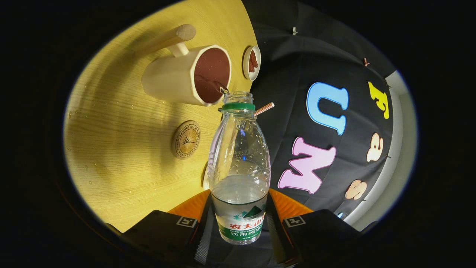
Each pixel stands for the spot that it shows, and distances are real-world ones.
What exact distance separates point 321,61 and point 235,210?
961mm

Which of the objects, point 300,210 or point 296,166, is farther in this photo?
point 296,166

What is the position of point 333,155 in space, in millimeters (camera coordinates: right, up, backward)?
(530, -107, -551)

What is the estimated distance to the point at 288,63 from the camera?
588 mm

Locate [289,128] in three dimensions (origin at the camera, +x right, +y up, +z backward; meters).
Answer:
(0.254, 0.062, -0.607)

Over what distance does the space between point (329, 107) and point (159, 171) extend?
795 mm

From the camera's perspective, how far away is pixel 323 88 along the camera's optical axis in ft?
1.772

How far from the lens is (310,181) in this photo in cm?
59.3

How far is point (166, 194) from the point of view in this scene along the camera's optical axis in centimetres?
20.6

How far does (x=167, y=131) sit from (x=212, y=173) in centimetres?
15.2

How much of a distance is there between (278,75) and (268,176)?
0.716 meters

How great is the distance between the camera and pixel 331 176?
0.562 m

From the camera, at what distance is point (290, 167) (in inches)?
24.23

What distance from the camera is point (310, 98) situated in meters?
0.568

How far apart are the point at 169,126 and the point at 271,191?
0.207 meters

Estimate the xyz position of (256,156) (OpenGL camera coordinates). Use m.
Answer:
(0.012, -0.017, -0.101)

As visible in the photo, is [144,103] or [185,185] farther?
[185,185]

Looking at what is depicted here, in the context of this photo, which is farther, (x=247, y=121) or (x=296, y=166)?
(x=296, y=166)

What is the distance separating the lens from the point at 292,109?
1.968ft

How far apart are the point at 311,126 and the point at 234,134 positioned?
0.614m

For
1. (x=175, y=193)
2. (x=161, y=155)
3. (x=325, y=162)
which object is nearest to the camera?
(x=161, y=155)

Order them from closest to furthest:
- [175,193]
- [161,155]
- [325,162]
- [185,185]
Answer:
[161,155]
[175,193]
[185,185]
[325,162]

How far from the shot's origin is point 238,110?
104 millimetres
